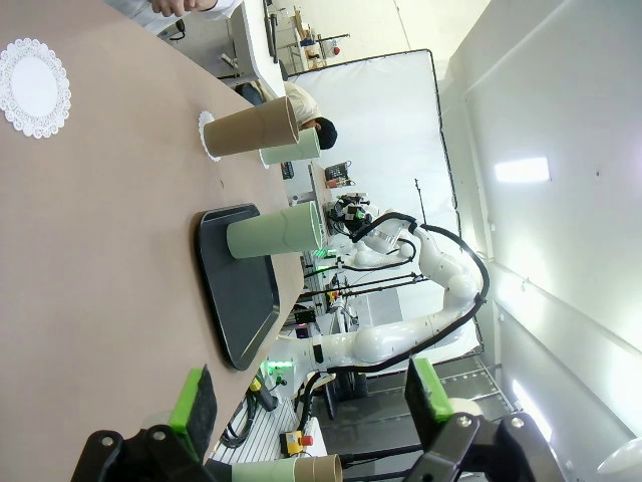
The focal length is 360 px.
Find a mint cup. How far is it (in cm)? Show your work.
Location: (291, 230)
Edge pixels: (271, 213), (276, 253)
Span in pixels = √((276 − 271)² + (253 − 213)²) = 40 px
Actual span ≈ 6.9 cm
Depth = focal length × actual span ÷ span in pixels = 360 × 6.9 ÷ 40 = 62.1 cm
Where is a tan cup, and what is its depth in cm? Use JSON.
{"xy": [264, 126], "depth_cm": 57.7}
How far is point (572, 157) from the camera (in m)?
2.11
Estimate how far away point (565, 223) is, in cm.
235.7
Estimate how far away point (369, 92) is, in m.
3.42
